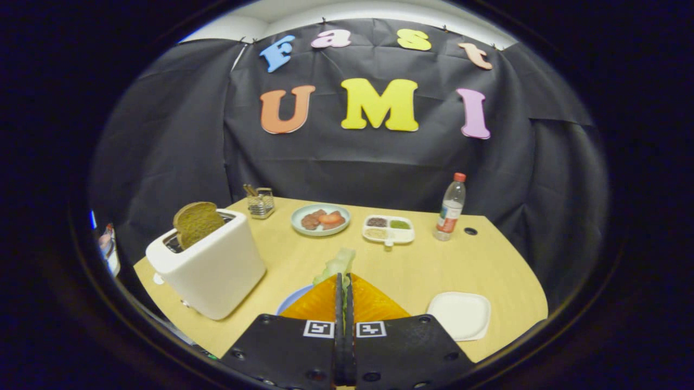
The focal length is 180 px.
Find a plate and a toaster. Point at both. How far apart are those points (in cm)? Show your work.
Plate: pixel (309, 209), depth ≈ 66.7 cm
Toaster: pixel (230, 258), depth ≈ 22.8 cm
Offset in the image plane ≈ 8.3 cm
Depth offset = 66.7 - 22.8 = 43.9 cm
Straight-line distance = sqrt(offset in the image plane^2 + depth offset^2) = sqrt(8.3^2 + 43.9^2) = 44.7 cm
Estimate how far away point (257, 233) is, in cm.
49.9
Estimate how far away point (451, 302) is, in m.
0.246
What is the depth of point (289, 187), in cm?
88.4
